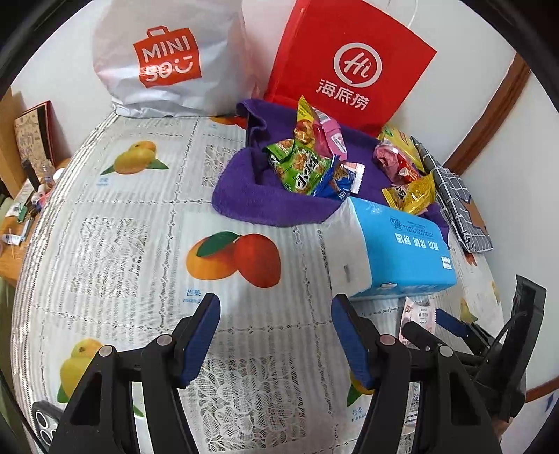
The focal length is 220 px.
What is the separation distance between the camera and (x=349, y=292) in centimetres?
16.6

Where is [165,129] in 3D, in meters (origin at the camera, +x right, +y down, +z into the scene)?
(-0.155, -0.159, 0.243)

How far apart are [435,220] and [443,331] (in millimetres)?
182

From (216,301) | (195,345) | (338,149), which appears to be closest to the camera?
(195,345)

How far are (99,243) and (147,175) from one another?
0.092 meters

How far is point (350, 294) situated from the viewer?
0.545ft

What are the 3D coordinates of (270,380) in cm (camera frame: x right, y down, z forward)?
(-0.4, 10.3, 13.6)

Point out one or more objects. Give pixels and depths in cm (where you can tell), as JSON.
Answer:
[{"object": "grey checked cloth", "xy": [451, 196], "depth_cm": 35.0}, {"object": "white Miniso bag", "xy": [164, 59]}, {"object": "purple towel", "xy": [245, 196], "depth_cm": 18.4}, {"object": "red Haidilao bag", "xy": [349, 66], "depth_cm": 23.7}, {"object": "fruit-print tablecloth", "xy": [140, 244], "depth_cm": 15.9}, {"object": "phone", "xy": [44, 426]}]

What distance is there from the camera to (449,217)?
0.368m

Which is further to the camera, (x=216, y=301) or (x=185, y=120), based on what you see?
(x=185, y=120)

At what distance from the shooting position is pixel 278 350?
0.152 metres

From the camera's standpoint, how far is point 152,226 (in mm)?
172

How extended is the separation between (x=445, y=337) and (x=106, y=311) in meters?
0.378

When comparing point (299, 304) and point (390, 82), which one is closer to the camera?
point (299, 304)

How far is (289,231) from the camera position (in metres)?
0.214

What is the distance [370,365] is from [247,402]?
105 mm

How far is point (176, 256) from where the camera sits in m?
0.166

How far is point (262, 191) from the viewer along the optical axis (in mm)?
181
